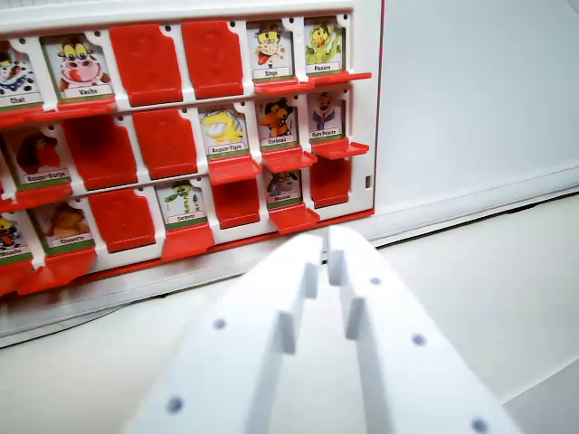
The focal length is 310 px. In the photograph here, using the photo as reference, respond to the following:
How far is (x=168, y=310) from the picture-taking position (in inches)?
7.97

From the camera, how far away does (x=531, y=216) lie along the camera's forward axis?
274mm

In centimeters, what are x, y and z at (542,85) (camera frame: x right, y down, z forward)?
(20.3, -9.7, 25.2)

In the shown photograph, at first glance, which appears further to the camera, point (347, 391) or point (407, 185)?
point (407, 185)

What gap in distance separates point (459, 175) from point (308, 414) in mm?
208

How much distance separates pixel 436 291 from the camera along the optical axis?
231 millimetres

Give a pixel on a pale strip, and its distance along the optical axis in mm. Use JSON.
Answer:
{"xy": [470, 201], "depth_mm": 258}

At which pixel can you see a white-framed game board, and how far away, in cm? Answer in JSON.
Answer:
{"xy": [364, 45], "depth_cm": 18.4}

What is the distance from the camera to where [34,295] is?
0.183 metres

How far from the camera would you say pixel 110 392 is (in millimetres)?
178

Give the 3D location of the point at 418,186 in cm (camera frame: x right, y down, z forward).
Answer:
(10.1, -1.5, 24.9)

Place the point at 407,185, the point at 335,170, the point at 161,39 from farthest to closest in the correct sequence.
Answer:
the point at 407,185 → the point at 335,170 → the point at 161,39

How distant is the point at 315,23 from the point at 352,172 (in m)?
0.093

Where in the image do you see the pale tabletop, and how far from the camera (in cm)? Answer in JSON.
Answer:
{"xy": [493, 289], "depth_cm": 23.7}

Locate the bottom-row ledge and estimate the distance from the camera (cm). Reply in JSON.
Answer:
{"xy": [294, 218], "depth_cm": 20.1}

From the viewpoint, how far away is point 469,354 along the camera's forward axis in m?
0.213

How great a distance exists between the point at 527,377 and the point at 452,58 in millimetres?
225

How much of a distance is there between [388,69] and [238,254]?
0.160 metres

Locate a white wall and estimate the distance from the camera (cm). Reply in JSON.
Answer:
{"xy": [470, 89], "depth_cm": 23.4}

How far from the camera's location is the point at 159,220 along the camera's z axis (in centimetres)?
18.8

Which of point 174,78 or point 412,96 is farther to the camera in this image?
point 412,96

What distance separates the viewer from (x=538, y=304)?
23.6 centimetres
